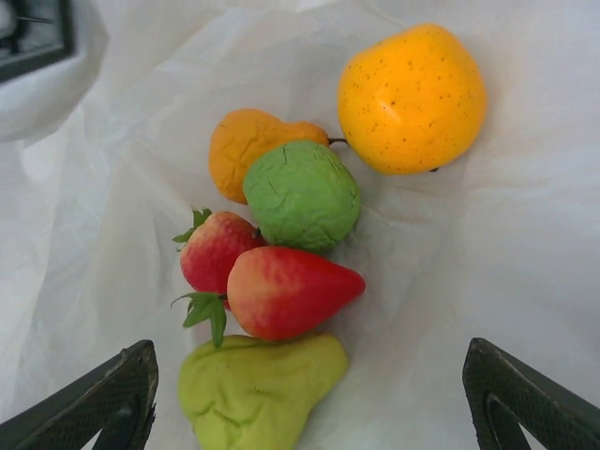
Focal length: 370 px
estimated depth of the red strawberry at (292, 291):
7 in
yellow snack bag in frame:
No
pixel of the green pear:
(258, 386)
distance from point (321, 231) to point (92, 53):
5 in
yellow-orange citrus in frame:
Yes
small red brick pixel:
Small red brick not found
